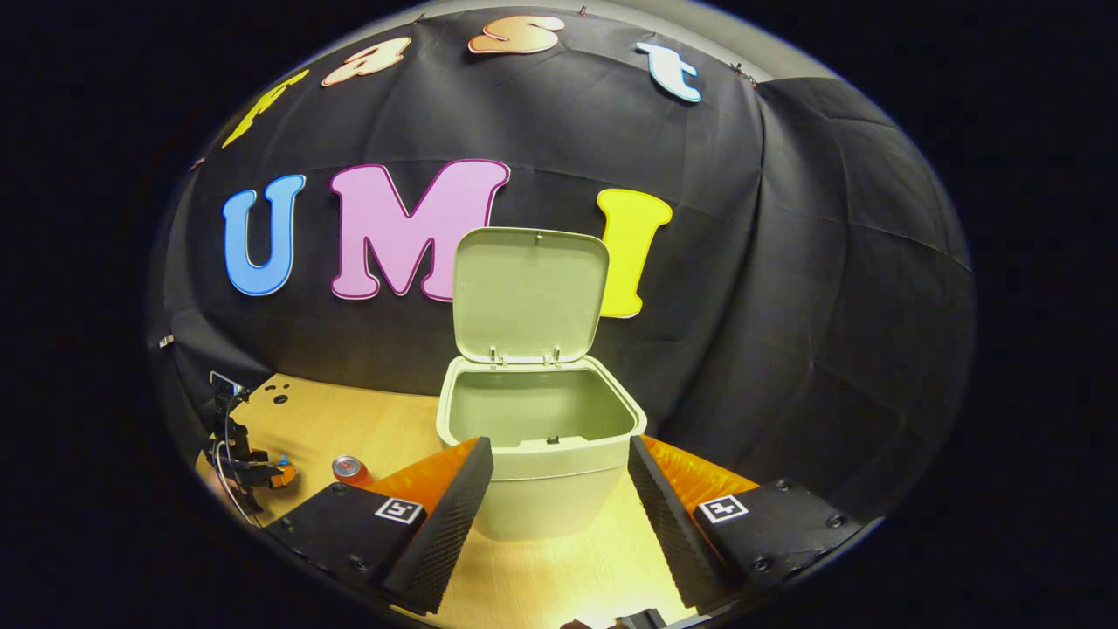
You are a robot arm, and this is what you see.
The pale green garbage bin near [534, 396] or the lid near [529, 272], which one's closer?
lid
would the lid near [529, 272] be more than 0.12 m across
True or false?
true
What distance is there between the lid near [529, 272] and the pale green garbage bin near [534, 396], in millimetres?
218
